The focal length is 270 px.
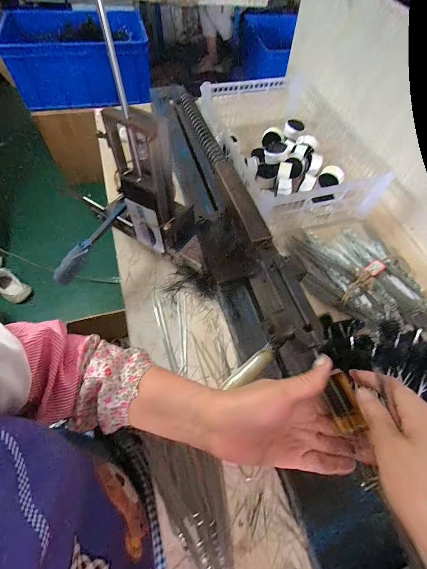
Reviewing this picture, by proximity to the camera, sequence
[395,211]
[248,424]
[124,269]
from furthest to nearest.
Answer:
[395,211], [124,269], [248,424]

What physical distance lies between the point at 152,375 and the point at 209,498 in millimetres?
196

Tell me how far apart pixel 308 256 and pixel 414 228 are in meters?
0.253

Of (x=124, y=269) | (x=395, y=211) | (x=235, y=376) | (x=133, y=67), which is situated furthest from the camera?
(x=133, y=67)

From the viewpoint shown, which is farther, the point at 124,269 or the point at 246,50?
the point at 246,50

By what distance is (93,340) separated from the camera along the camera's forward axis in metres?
0.309

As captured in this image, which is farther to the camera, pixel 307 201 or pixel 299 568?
pixel 307 201

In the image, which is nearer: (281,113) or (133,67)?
(281,113)

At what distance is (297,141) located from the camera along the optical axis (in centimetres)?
64.2

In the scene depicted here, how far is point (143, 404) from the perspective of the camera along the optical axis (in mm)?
265

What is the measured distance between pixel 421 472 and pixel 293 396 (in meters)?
0.089

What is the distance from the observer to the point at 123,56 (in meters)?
1.133

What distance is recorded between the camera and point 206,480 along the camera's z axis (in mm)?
354

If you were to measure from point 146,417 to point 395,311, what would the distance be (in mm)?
422

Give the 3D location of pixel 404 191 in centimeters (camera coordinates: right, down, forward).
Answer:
(39.3, -19.1, 55.3)

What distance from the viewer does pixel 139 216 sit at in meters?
0.390

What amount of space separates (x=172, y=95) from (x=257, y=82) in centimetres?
23.8

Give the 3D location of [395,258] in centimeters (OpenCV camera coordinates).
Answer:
(34.6, -4.9, 51.1)

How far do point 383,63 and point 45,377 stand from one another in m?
0.785

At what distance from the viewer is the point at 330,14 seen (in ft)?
1.862

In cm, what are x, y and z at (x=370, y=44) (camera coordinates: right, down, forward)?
(31.0, -47.3, 53.0)

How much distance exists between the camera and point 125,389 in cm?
27.1

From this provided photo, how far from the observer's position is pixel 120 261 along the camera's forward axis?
51.2 cm
